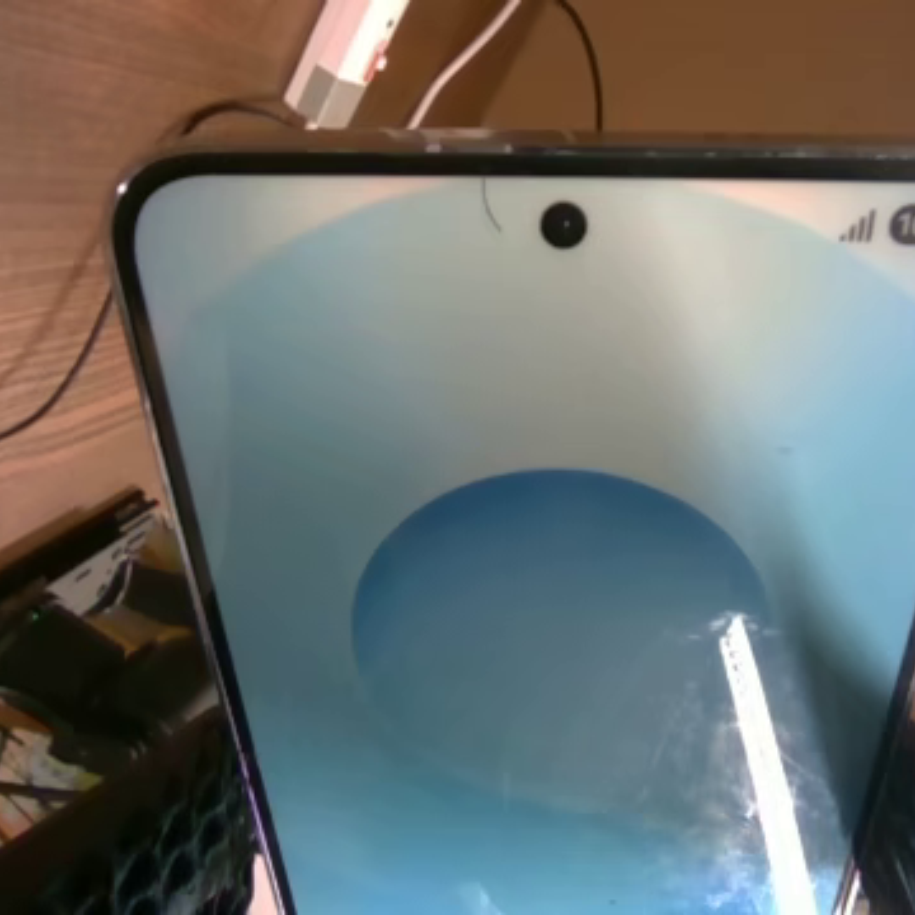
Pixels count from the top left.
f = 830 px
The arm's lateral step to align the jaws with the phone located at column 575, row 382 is 0.2 cm right.
